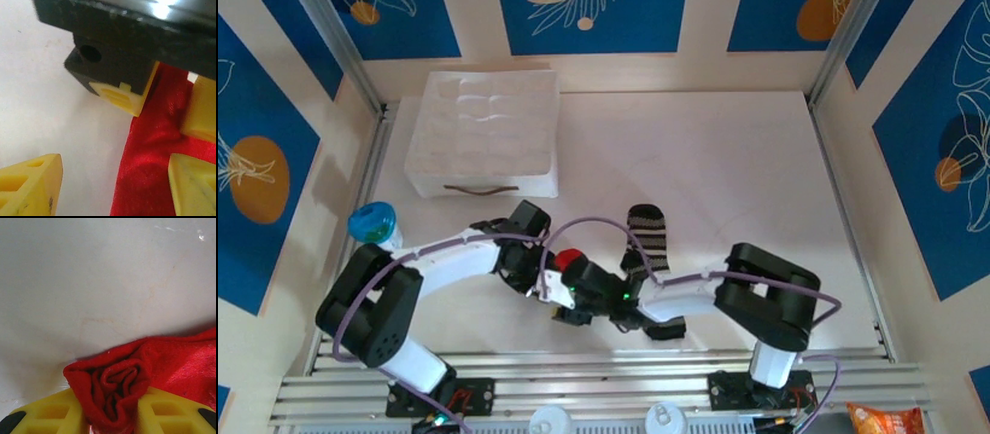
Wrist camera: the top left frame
Query: Tell me how far the end effector's fingertips are from the red sock at (155, 174).
Result: Something like 2.2 cm.
